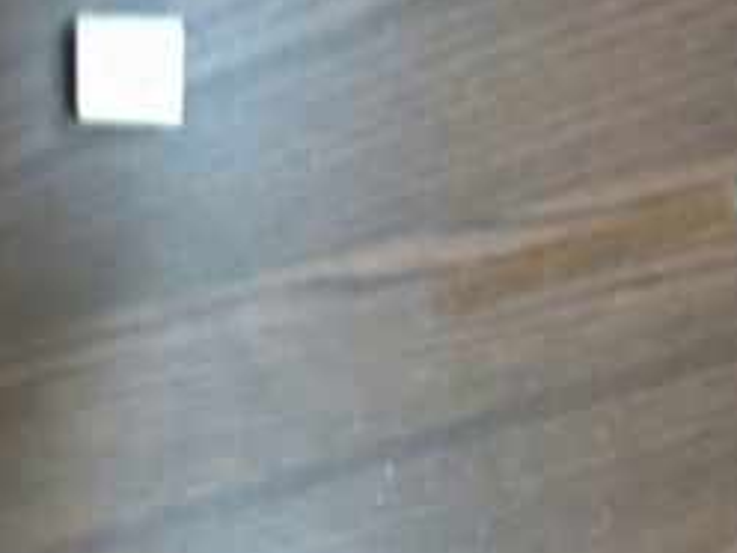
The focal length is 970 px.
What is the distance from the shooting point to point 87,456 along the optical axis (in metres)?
0.32

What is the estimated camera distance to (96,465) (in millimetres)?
324

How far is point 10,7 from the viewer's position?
0.961 ft

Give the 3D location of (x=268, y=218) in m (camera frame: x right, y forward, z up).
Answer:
(-0.034, 0.329, 0.019)

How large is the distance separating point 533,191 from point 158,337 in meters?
0.14

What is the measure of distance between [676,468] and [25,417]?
257 mm

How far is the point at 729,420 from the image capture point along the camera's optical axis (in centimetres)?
40.4

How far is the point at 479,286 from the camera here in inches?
14.09

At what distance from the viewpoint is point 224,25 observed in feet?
1.03

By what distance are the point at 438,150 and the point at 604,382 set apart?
0.378ft

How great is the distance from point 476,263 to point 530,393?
5.7cm

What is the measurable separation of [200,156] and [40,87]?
2.14 inches

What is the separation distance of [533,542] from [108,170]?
218 mm

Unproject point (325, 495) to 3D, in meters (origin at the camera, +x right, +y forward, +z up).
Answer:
(-0.016, 0.352, -0.081)

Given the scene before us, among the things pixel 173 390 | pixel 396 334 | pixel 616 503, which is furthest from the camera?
pixel 616 503

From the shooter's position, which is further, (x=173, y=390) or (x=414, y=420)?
(x=414, y=420)

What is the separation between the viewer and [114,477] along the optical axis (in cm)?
32.6

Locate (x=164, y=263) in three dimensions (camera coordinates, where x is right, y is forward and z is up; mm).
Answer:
(-68, 320, 4)

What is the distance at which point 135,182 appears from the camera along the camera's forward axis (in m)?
0.31

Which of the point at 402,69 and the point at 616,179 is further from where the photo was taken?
the point at 616,179

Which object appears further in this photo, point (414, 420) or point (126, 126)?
point (414, 420)

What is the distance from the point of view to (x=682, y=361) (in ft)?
1.28

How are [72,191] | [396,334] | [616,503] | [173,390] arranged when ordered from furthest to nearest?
[616,503]
[396,334]
[173,390]
[72,191]
